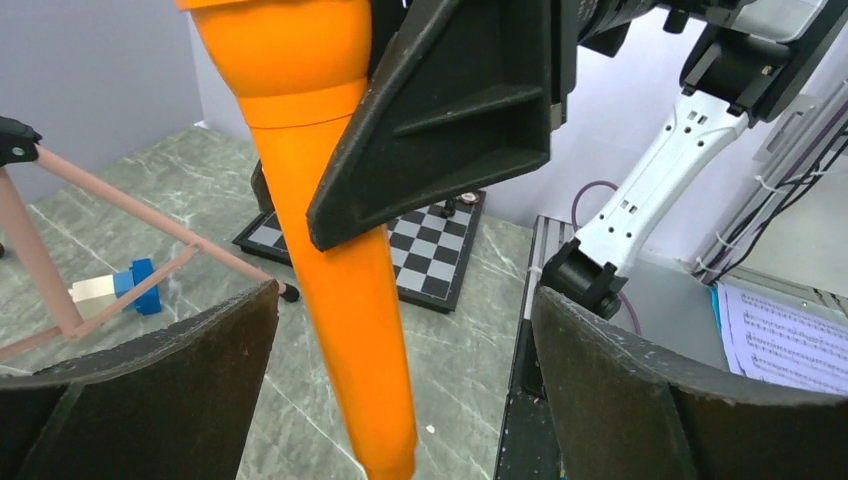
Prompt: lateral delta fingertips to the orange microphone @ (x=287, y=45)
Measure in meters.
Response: About 0.026 m left, I think.

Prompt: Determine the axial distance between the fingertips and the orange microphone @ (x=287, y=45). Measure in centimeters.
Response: That'd be 1.7 cm.

